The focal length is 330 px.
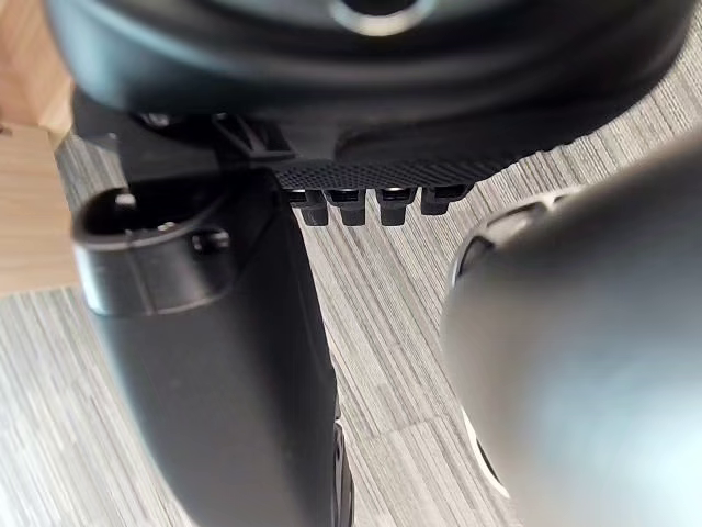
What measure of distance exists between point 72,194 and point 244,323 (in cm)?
115.8

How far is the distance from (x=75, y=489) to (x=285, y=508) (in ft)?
5.936

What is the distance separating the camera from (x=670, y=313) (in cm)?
6.9

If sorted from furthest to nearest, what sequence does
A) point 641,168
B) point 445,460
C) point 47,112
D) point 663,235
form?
point 47,112
point 445,460
point 641,168
point 663,235

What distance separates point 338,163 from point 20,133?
1172mm

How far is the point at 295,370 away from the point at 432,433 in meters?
0.663

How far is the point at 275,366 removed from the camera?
5.6cm

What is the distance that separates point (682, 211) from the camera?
0.246ft

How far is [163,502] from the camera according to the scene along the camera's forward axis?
3.345 feet

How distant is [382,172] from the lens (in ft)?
0.245

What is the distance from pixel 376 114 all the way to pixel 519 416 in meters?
0.091

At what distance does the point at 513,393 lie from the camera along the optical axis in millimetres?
99

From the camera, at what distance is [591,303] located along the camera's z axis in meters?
0.083

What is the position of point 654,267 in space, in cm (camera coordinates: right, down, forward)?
(6.6, 0.0, 7.4)

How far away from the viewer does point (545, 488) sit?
0.087 m

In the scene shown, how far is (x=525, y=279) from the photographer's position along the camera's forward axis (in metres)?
0.108

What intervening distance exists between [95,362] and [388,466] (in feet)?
3.280

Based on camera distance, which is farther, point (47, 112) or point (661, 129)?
point (47, 112)

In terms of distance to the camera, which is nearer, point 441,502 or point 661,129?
point 661,129

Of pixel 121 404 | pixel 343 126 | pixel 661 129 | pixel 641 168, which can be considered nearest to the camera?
pixel 343 126

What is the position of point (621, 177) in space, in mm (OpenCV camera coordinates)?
(79, -27, 99)

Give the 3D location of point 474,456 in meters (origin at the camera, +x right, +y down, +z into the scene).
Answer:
(0.211, 0.343, 0.607)

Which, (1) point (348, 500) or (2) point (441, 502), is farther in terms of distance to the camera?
(2) point (441, 502)
